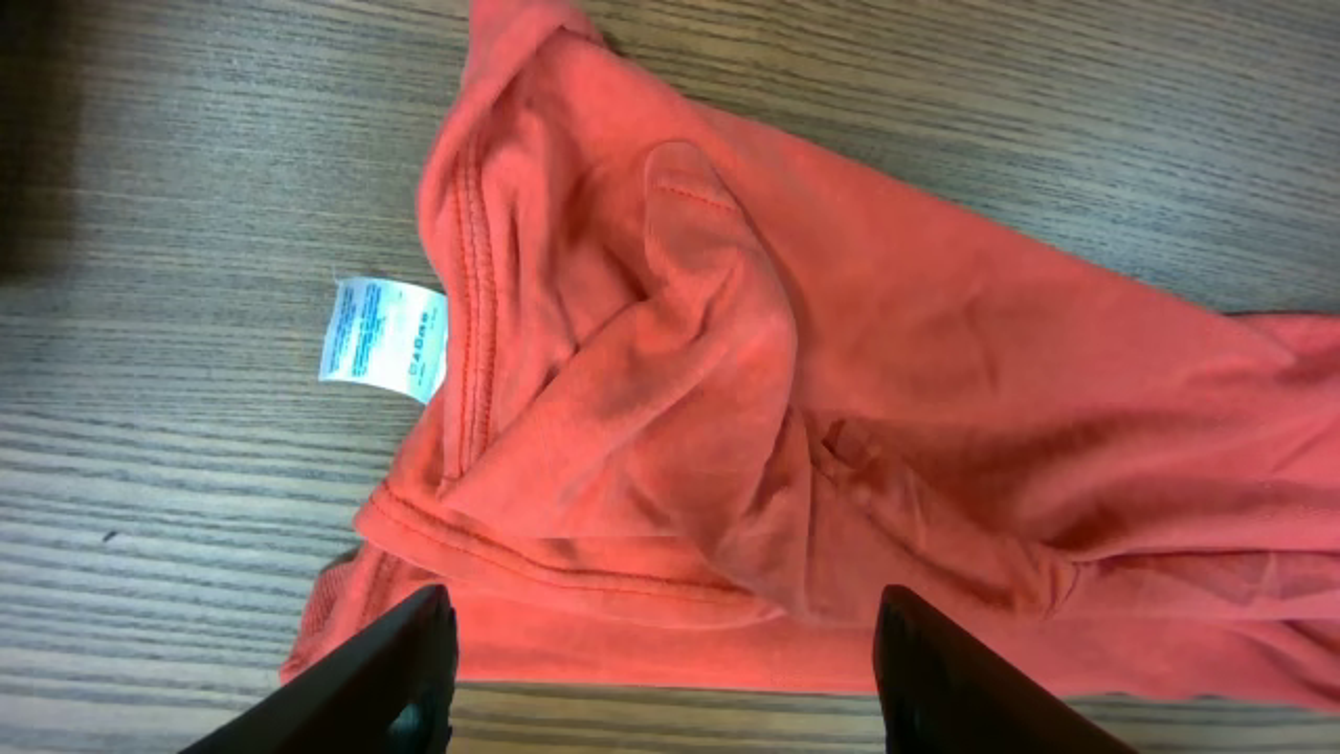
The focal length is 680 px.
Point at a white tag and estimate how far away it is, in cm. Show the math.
Location: (384, 352)
Endpoints: (378, 385), (400, 283)
Apparent size = sqrt((400 - 378)^2 + (385 - 283)^2) = 104 px
Physical size: about 3.2 cm
Depth = focal length * physical size / apparent size = 680 * 3.2 / 104 = 20.9 cm
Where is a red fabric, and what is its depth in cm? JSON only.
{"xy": [802, 396], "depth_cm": 21.7}
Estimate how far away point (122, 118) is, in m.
0.175
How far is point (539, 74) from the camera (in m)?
0.169
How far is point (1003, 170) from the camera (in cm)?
21.6
